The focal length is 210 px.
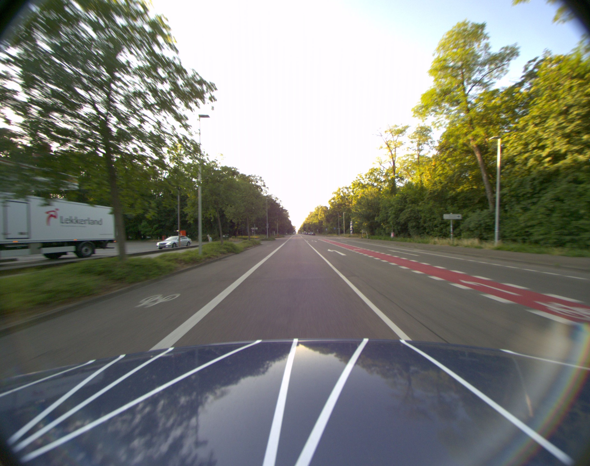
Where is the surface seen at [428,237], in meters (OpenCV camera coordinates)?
(16.65, 0.31, 26.11)

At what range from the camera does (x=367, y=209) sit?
44438mm

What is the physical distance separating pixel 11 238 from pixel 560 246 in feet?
102

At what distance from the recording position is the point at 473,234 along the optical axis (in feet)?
63.9

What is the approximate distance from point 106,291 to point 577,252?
2086cm

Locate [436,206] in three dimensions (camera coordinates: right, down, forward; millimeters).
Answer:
(17884, -3696, 26317)

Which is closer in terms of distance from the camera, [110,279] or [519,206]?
[110,279]

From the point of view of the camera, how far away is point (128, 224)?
181 feet

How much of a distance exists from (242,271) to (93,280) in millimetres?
4706

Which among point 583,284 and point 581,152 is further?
point 581,152

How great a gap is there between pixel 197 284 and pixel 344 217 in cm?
6557

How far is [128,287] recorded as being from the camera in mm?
6336

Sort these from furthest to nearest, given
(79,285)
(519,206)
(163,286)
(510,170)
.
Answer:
(510,170), (519,206), (163,286), (79,285)

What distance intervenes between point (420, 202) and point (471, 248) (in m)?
14.3

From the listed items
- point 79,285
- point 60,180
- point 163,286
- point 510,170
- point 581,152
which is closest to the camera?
point 60,180

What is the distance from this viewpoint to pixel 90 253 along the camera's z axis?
1466cm

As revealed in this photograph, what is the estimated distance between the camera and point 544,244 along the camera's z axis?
13335 millimetres

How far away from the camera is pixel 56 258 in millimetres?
14250

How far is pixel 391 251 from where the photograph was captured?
56.3 feet

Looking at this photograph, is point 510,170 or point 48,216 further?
point 510,170

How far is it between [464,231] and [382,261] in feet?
48.1

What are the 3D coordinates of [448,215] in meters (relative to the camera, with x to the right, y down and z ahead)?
(15.47, -2.02, 21.08)

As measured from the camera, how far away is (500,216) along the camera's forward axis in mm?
17430
